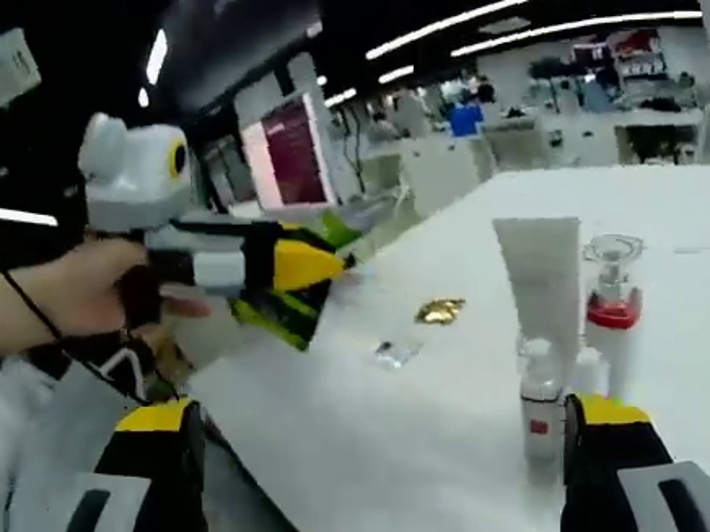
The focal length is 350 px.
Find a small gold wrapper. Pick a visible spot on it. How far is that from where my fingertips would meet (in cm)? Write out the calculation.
Where the fingertips would meet: pixel (410, 393), depth ≈ 12.8 cm
Small gold wrapper: pixel (440, 309), depth ≈ 50.4 cm
Ahead = object depth − fingertip depth = 50.4 − 12.8 = 37.6 cm
Right of the fingertips ≈ 7.6 cm
Down from the fingertips ≈ 3.0 cm
Total distance = √(ahead² + right² + down²) = √(37.6² + 7.6² + 3.0²) = 38.5 cm
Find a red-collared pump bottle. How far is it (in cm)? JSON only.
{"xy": [611, 303], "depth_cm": 18.5}
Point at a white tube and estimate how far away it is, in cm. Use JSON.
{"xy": [543, 280], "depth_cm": 21.6}
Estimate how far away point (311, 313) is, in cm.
24.0
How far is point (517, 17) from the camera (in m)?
4.242
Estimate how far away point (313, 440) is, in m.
0.334
